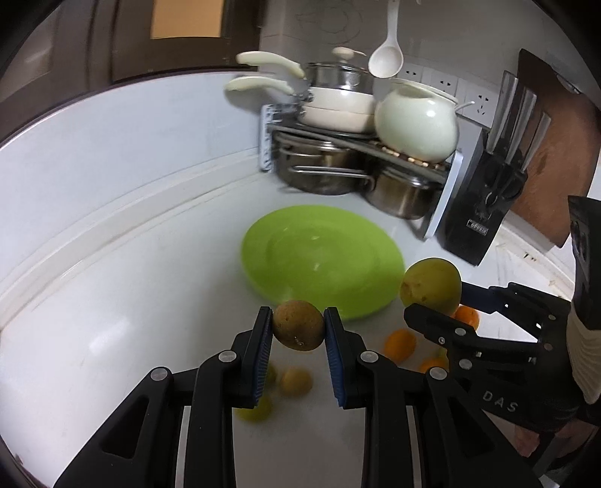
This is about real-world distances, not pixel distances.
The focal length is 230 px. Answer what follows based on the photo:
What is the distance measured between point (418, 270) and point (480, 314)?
225mm

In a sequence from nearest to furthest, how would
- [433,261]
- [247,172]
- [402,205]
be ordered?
1. [433,261]
2. [402,205]
3. [247,172]

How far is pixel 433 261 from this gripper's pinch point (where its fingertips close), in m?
0.103

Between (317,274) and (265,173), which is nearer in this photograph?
(317,274)

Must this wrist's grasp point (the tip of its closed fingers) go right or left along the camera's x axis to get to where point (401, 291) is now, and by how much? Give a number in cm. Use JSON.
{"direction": "right", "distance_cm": 7.7}

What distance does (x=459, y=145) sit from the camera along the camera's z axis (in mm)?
390

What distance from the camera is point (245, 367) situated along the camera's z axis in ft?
0.245

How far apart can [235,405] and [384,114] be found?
0.399 metres

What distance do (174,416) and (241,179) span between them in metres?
0.497

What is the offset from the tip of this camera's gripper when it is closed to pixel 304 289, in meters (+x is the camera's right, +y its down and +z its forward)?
(0.007, 0.005, 0.135)

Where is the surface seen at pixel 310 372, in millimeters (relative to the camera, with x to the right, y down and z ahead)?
(12, 110, 197)

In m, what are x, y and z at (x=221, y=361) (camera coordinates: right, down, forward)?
(-0.027, 0.038, 0.074)

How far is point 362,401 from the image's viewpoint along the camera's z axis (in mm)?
65

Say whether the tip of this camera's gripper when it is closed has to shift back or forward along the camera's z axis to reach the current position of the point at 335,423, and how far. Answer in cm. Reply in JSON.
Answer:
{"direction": "forward", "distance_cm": 2.9}

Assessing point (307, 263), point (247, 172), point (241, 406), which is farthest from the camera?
point (247, 172)

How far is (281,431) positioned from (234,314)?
0.438ft

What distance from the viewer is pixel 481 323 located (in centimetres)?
24.1

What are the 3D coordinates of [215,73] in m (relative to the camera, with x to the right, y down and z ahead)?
(-0.154, -0.340, 0.311)

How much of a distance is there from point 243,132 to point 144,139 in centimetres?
22.4

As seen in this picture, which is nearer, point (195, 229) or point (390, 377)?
point (390, 377)

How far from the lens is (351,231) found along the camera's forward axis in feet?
1.175

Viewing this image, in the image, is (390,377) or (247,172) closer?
(390,377)

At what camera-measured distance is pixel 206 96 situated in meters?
0.329

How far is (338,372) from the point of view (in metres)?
0.077

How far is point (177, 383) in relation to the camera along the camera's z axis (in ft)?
0.215

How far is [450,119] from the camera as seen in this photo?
0.254m

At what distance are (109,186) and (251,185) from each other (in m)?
0.296
